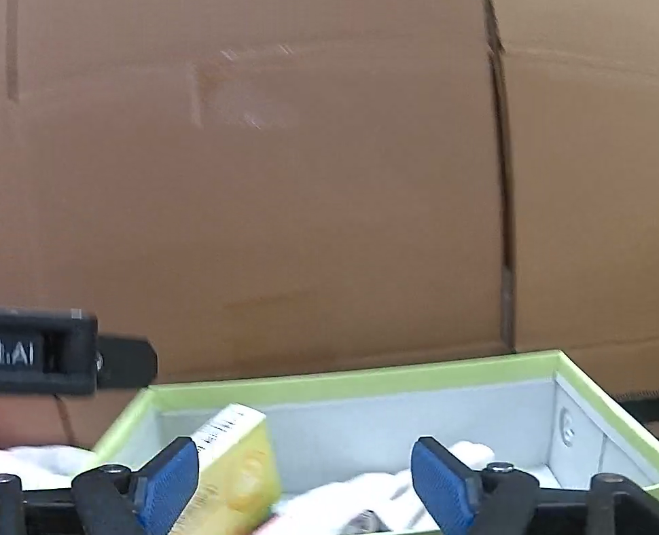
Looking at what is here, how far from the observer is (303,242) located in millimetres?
338

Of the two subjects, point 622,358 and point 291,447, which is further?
point 622,358

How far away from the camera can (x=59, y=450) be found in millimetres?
332

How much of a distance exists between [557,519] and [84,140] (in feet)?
1.134

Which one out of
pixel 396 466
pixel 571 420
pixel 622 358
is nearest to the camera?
pixel 571 420

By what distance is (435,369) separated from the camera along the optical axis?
1.052 feet

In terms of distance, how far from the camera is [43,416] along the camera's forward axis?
1.113ft

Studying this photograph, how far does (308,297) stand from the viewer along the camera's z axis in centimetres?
34.4

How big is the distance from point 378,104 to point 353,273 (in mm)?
116

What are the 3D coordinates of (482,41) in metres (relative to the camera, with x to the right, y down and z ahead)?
(0.109, -0.164, 0.325)

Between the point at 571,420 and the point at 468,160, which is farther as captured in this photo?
the point at 468,160

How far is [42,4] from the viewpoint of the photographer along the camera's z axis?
0.294 meters

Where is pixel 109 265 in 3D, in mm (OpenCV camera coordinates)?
(-153, -4, 329)

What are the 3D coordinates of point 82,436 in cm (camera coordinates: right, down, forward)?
(-19.2, 12.8, 34.4)

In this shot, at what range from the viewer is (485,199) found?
13.53 inches

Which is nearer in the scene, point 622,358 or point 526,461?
point 526,461

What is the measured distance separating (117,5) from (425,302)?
305 mm

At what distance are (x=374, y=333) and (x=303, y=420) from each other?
0.258 feet

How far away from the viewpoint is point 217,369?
1.134 ft

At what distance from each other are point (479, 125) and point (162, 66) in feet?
0.722

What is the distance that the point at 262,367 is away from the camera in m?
0.348

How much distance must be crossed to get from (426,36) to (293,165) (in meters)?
0.131

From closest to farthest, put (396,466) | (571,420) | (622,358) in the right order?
(571,420), (396,466), (622,358)
